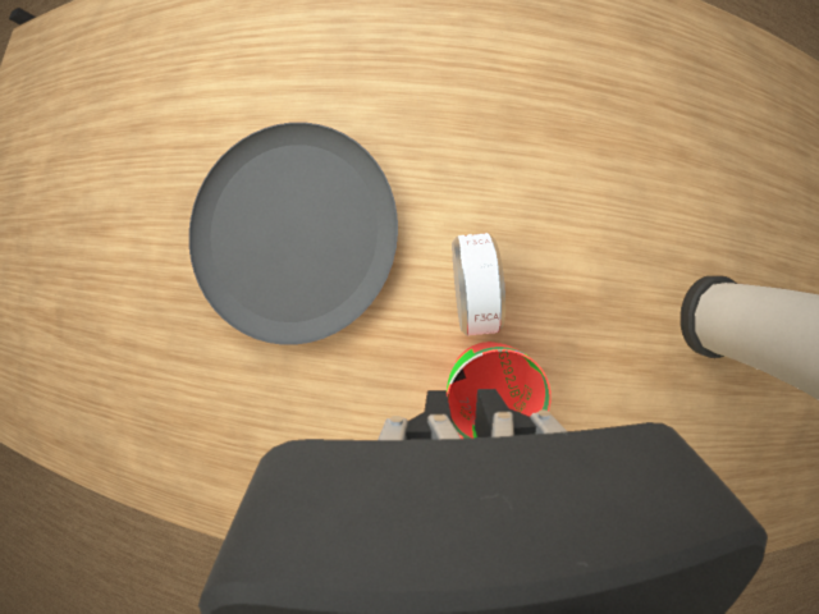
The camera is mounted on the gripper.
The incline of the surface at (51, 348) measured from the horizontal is 0°.
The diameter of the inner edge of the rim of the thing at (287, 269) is 21.8 cm.
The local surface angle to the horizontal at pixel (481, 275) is 11°.
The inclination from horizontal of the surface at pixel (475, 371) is 0°.
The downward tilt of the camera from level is 84°.
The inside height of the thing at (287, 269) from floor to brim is 1.3 cm.
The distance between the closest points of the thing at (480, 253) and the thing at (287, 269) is 5.1 cm.
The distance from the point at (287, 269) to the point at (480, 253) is 19.5 cm.
